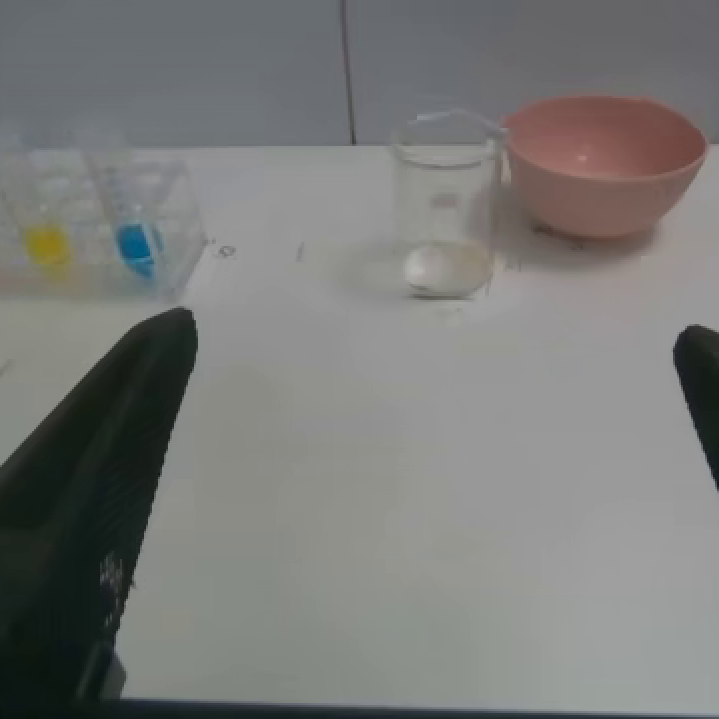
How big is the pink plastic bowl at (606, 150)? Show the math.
Real span: about 12.7 cm
Opposite edges: (512, 166), (700, 166)
Apparent span = 700 - 512 = 188 px
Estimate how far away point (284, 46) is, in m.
0.597
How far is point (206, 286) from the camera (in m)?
0.499
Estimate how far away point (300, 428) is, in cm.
39.1
